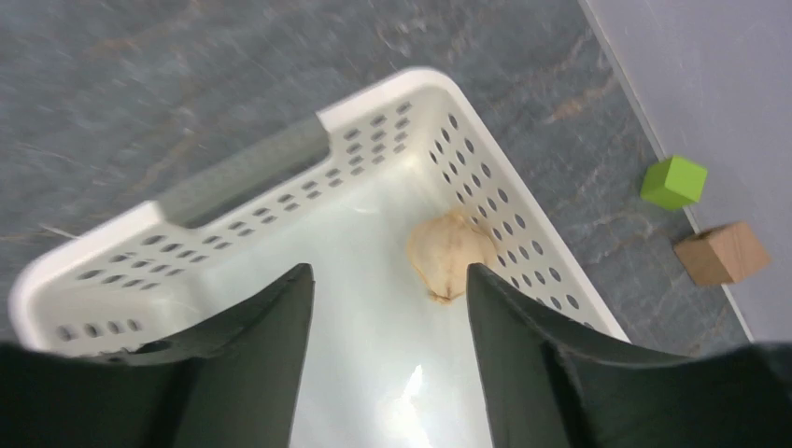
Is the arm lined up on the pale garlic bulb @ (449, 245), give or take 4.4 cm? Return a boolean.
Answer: False
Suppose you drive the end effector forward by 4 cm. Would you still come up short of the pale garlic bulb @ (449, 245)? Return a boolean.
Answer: True
